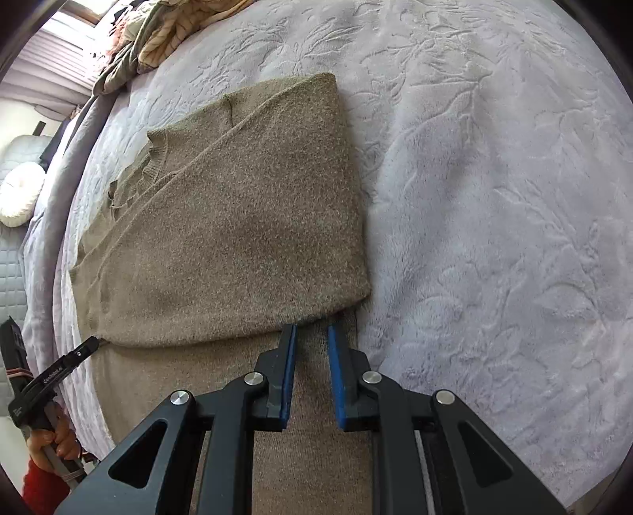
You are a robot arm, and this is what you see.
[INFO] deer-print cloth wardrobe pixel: No deer-print cloth wardrobe in this image.
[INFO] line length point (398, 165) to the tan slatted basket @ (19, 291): Not found.
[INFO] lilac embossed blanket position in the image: (494, 197)
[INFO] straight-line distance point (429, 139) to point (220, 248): 6 inches.
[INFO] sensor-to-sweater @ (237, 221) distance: 6 inches.
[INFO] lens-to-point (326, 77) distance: 5 inches.
